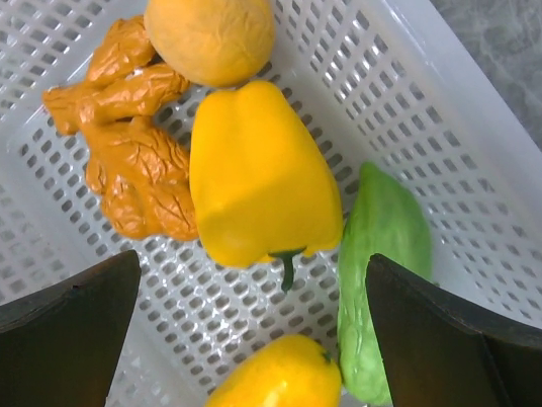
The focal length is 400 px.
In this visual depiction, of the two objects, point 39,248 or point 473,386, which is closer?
point 473,386

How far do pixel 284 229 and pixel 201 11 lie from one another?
0.102 metres

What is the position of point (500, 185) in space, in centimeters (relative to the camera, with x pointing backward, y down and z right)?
(-13.4, -0.6, 7.7)

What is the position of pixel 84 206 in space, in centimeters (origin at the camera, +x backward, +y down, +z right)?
(-26.4, 0.2, -12.6)

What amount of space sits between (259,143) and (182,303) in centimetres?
13.8

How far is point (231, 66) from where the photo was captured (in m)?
0.189

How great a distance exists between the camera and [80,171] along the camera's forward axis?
26.1 cm

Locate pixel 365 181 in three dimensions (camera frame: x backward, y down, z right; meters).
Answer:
(-0.210, -0.011, 0.049)

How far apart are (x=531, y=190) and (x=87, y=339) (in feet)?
0.464

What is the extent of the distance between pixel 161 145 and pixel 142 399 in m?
0.162

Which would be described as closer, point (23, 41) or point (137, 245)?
point (23, 41)

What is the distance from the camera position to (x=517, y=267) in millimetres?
162

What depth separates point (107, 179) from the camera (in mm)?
235

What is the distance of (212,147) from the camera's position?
0.602ft

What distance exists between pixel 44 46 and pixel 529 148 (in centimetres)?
24.4

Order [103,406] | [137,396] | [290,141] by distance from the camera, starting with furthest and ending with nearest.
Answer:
[137,396], [290,141], [103,406]

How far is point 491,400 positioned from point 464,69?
97 mm

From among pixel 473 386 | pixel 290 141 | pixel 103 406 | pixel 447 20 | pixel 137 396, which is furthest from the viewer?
pixel 137 396

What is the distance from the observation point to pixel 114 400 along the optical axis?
23.5 cm

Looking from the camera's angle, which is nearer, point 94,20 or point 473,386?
point 473,386

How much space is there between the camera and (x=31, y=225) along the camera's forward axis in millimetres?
257

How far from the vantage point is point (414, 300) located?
101mm

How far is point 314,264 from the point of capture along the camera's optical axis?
244mm
